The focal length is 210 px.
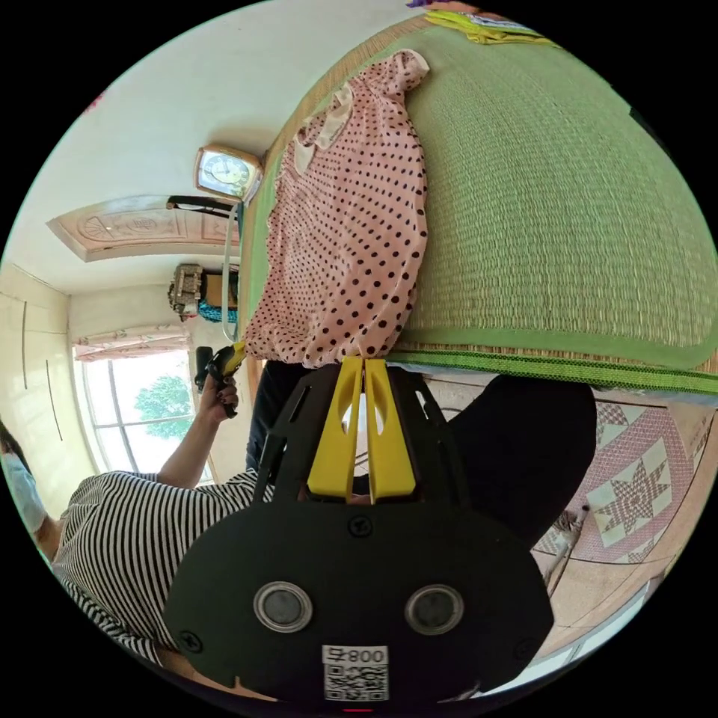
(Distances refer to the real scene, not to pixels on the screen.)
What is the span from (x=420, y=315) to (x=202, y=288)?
2.42 metres

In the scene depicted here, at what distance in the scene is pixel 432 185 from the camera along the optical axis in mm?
142

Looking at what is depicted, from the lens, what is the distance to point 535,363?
0.10m

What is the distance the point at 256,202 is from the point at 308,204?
677mm

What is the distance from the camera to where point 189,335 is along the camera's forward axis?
7.065 ft

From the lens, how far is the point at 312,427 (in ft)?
0.25

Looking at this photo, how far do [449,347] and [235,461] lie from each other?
3371 millimetres

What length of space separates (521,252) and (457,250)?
5.0 centimetres

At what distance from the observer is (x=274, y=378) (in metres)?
0.43

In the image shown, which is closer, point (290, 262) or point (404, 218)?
point (404, 218)

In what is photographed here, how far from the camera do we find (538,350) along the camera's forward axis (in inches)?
3.99

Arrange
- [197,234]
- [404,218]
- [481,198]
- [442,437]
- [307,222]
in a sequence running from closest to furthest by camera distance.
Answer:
[442,437] < [481,198] < [404,218] < [307,222] < [197,234]

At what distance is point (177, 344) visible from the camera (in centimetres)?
206.3

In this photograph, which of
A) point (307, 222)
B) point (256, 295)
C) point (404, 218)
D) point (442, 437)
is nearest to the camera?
point (442, 437)

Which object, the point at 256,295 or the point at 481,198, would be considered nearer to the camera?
the point at 481,198

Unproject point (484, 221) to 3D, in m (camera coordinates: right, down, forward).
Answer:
(0.089, -0.103, 0.114)

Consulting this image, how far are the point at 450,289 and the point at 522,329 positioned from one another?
6.3cm

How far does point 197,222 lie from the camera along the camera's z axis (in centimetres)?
108.1

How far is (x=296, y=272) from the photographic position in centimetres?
34.5

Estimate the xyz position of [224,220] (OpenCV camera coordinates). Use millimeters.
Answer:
(-1020, -1074, 1141)

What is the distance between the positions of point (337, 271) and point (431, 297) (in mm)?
134

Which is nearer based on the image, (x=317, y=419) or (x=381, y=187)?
(x=317, y=419)

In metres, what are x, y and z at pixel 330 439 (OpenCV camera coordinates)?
(-0.011, 0.027, 0.073)
